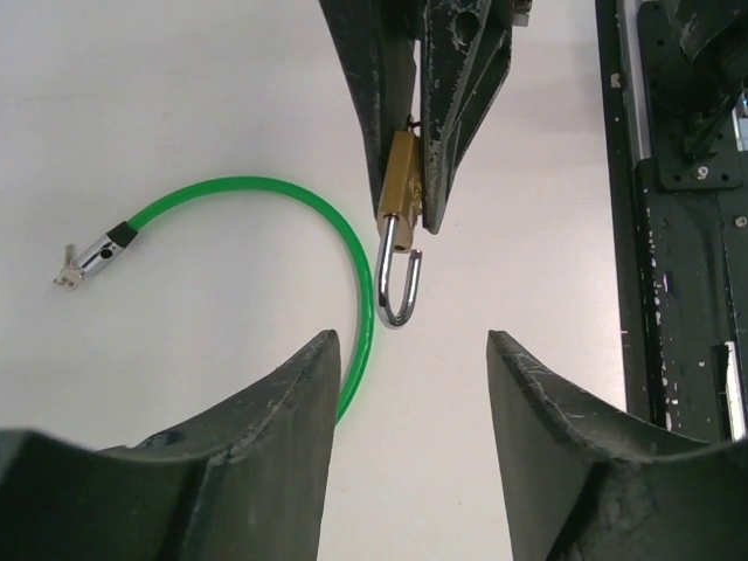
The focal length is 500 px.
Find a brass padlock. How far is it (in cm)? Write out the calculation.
Position in the image: (400, 203)
Edges: (391, 248), (414, 135)
Size in pixels = sqrt((414 - 391)^2 + (248 - 135)^2) = 115 px
True size: about 4.2 cm
Distance = focal length * true size / size in pixels = 500 * 4.2 / 115 = 18.3 cm
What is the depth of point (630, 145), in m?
0.464
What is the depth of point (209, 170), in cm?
50.1
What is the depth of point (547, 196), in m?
0.458
